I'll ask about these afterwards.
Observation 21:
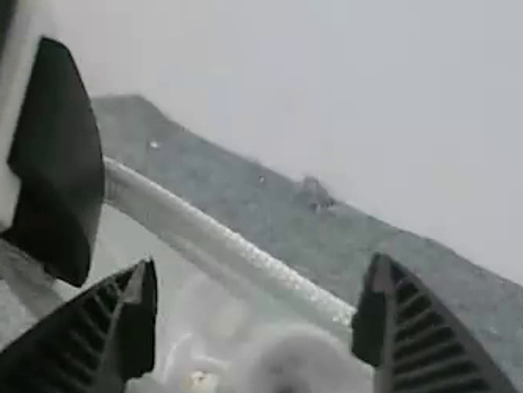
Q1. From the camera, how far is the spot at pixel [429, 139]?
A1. 463 mm.

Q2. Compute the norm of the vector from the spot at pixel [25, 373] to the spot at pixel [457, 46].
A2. 386 mm.

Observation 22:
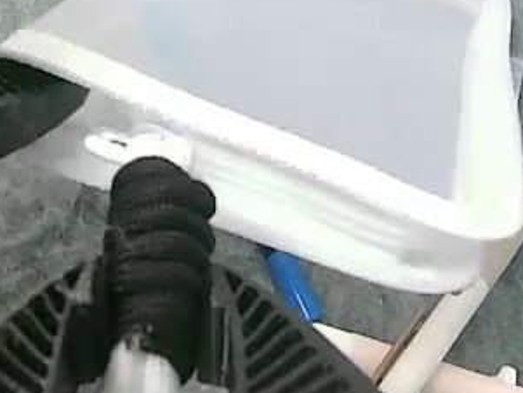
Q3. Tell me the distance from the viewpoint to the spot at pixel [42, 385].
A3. 99 mm.

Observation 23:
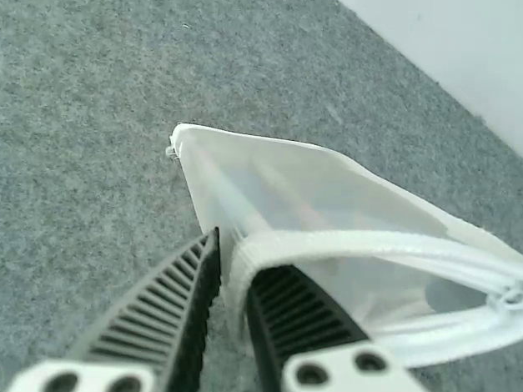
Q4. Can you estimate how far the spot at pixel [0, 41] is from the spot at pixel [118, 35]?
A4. 76 mm.

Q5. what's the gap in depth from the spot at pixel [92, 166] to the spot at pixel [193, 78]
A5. 42 mm.

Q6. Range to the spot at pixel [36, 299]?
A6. 221 mm.

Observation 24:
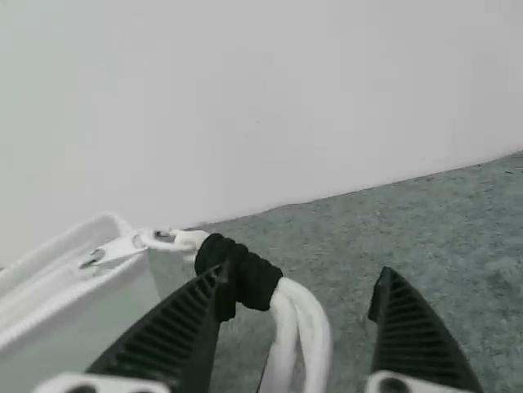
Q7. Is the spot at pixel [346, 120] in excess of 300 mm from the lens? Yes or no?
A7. Yes.

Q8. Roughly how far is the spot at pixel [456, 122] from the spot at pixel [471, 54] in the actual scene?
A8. 72 mm.

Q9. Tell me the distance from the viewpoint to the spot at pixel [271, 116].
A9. 412 mm.

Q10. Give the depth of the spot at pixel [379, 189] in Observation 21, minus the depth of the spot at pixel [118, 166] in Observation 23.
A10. 247 mm.

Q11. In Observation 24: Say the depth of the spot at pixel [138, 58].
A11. 385 mm.

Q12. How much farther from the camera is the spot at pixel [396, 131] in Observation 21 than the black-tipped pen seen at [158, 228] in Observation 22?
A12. 345 mm.

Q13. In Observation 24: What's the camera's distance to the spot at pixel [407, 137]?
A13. 421 mm.

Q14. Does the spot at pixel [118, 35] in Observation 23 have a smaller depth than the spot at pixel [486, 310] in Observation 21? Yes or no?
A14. Yes.

